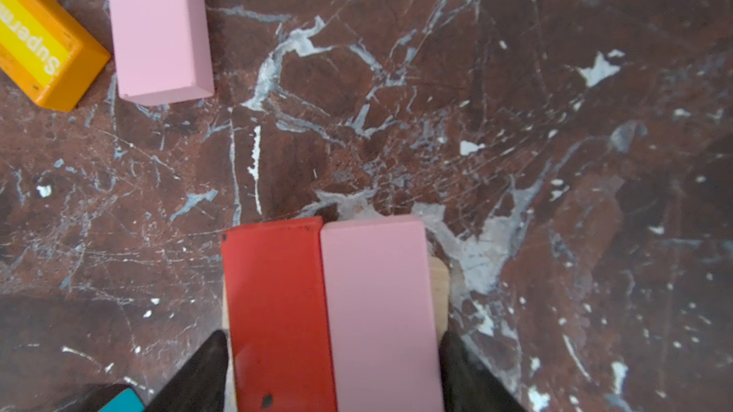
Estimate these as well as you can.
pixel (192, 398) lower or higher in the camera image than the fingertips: Lower.
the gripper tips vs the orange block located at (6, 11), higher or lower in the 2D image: Lower.
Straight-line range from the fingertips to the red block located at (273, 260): 3.1 centimetres.
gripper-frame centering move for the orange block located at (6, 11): 11.8 centimetres left, 8.7 centimetres up.
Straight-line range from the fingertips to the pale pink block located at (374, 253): 3.4 centimetres.
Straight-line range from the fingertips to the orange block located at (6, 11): 16.1 centimetres.
